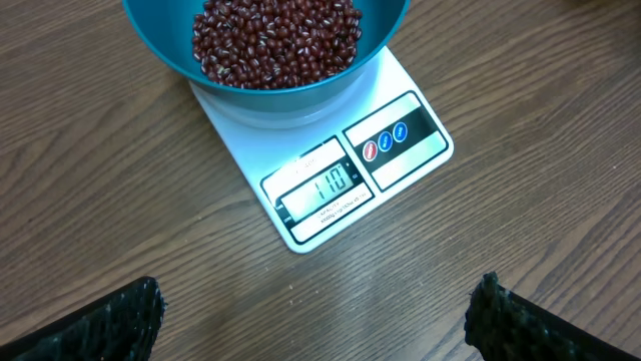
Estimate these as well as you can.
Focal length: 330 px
Along its own axes, the gripper should go toward the bowl at (381,45) by 3.2 centimeters to the right and 6.1 centimeters up.
In the gripper's forward direction, the gap from the tips to the bowl at (381,45) measures 11.5 centimeters.
Measured at the fingertips, my distance to the scale at (401,171) is 16.9 centimeters.
